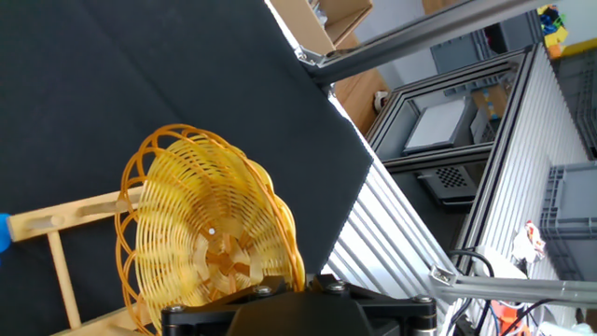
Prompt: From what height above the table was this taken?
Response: 44.0 centimeters

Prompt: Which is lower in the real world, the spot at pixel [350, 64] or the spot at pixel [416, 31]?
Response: the spot at pixel [350, 64]

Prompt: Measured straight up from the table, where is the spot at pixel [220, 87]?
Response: 0.0 centimeters

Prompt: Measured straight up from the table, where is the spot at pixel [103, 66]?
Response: 0.0 centimeters

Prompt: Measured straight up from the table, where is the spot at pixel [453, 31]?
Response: 22.1 centimeters

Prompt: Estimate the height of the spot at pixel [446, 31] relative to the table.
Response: 21.4 centimeters

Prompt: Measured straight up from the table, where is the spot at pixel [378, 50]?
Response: 12.3 centimeters

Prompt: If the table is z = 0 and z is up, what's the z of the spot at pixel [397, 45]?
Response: 15.0 centimeters

